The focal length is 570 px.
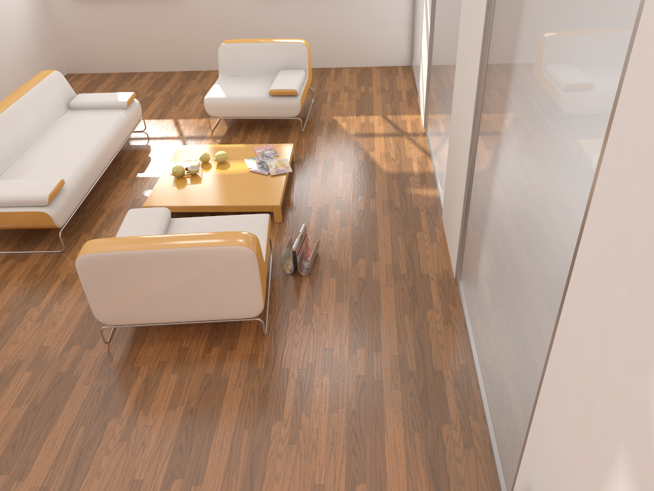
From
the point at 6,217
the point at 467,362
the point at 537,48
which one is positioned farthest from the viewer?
the point at 6,217

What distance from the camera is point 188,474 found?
2.51 m

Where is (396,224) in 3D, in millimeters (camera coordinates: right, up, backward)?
(499, 148, -4041)

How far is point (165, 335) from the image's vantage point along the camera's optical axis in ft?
10.6

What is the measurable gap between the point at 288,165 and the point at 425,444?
2.57 m

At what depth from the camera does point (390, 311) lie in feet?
10.9

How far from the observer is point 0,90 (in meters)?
5.79

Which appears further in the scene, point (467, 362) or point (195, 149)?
point (195, 149)

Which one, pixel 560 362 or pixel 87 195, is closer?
pixel 560 362

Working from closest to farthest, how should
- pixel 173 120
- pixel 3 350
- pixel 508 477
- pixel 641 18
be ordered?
pixel 641 18 → pixel 508 477 → pixel 3 350 → pixel 173 120

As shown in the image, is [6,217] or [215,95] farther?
[215,95]

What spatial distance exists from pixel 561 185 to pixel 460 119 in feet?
5.61

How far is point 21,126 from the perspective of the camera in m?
4.49

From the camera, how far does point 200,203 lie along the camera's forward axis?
4.10 m

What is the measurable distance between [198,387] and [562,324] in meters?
1.92

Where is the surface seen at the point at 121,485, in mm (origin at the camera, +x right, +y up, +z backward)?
(-900, -1048, -2475)

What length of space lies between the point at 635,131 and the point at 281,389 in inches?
84.3

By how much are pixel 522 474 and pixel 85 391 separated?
214cm

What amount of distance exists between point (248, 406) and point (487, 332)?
3.99 ft

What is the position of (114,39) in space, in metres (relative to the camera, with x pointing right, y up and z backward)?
(-2.56, 2.48, -6.81)

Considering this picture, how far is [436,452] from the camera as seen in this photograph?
254 centimetres

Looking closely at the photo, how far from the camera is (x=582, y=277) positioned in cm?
145

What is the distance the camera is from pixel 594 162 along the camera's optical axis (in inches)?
56.0
